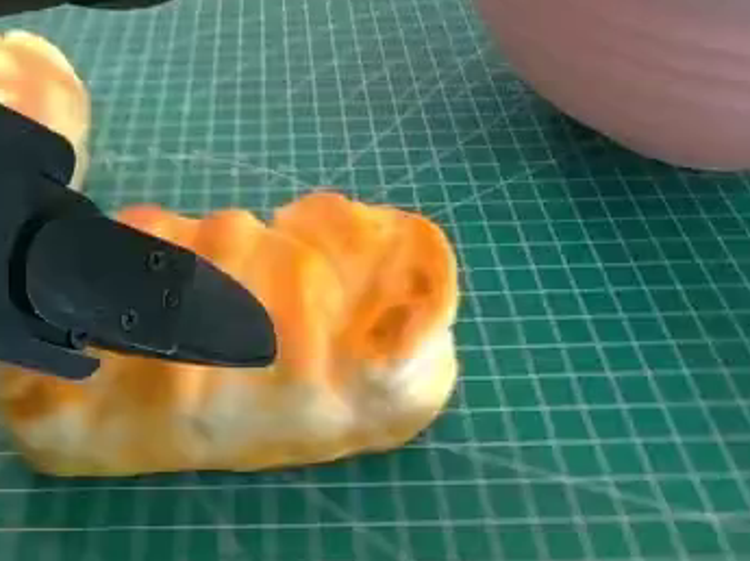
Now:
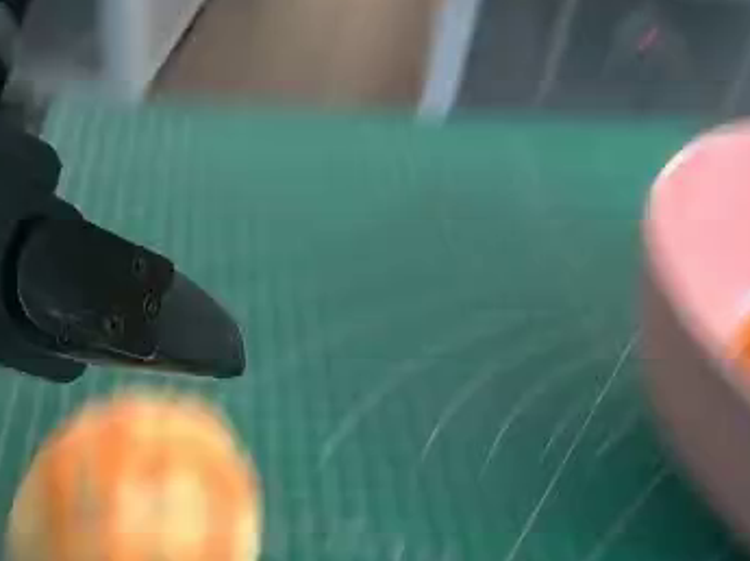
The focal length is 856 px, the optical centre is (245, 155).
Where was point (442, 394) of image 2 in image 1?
[327, 62]
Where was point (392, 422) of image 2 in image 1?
[272, 82]
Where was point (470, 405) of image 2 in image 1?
[353, 68]
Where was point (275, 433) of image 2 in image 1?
[157, 93]
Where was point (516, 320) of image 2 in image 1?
[416, 13]
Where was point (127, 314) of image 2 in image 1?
on the gripper
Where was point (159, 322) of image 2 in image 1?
on the gripper
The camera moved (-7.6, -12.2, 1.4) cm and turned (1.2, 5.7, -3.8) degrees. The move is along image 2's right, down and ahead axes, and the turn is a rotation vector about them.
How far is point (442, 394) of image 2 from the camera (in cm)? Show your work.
Match in image 1: (327, 62)
Lens distortion: small
Without the rotation = (327, 62) rotated by (-1.2, -5.7, 3.8) degrees = (247, 83)
Parallax in y = 83 - 394 = -311 px
Pixels from centre = 83 - 155 = -72 px
Depth = (focal length * move down - pixels from centre * move ahead) / parallax = (856 * (-12.2) - (-72) * 1.4) / (-311) = (-10443.2 - (-100.8)) / (-311) = -10342.4 / (-311) = 33.3 cm
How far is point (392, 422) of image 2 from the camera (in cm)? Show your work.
Match in image 1: (272, 82)
Lens distortion: small
Without the rotation = (272, 82) rotated by (-1.2, -5.7, 3.8) degrees = (191, 99)
Parallax in y = 99 - 422 = -323 px
Pixels from centre = 99 - 155 = -56 px
Depth = (focal length * move down - pixels from centre * move ahead) / parallax = (856 * (-12.2) - (-56) * 1.4) / (-323) = (-10443.2 - (-78.4)) / (-323) = -10364.8 / (-323) = 32.1 cm
